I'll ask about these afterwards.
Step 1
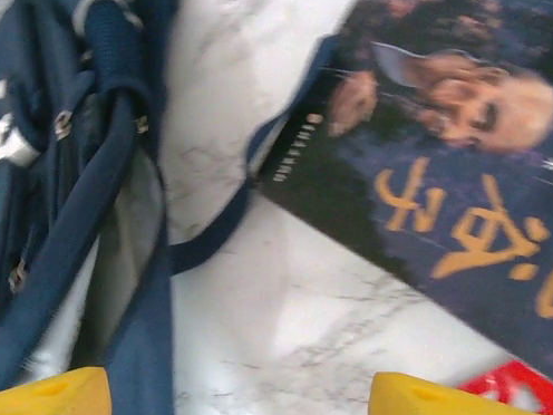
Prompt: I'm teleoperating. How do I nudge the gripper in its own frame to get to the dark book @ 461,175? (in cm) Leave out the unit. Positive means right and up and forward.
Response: (+9.8, +1.0, +11.8)

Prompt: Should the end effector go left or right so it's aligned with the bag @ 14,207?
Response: left

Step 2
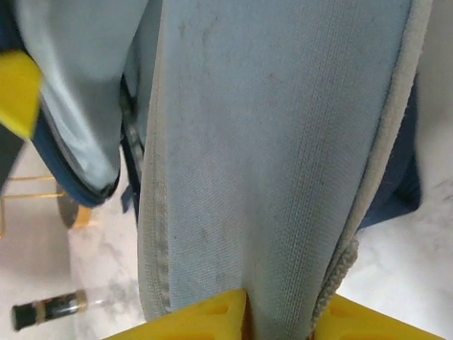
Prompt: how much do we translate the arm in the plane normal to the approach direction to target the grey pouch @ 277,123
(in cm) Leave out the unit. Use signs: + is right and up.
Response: (-0.1, +4.6)

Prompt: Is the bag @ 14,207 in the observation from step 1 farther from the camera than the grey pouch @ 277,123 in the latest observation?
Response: yes

